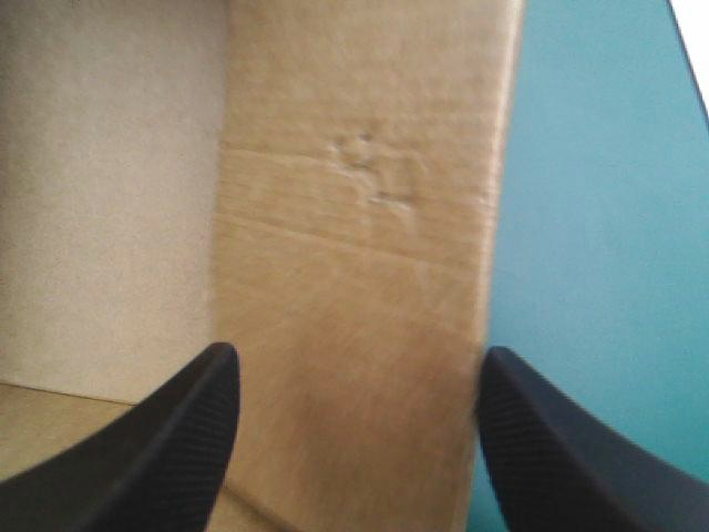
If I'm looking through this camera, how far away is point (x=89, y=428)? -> 22.7 centimeters, roughly.
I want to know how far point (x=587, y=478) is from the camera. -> Its depth is about 7.3 centimeters.
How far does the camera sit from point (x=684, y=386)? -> It's 23.0 centimeters away.
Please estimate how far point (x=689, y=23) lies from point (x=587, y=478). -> They're about 23.1 centimeters apart.
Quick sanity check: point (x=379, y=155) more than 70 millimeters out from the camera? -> Yes.
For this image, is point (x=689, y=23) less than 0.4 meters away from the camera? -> Yes.
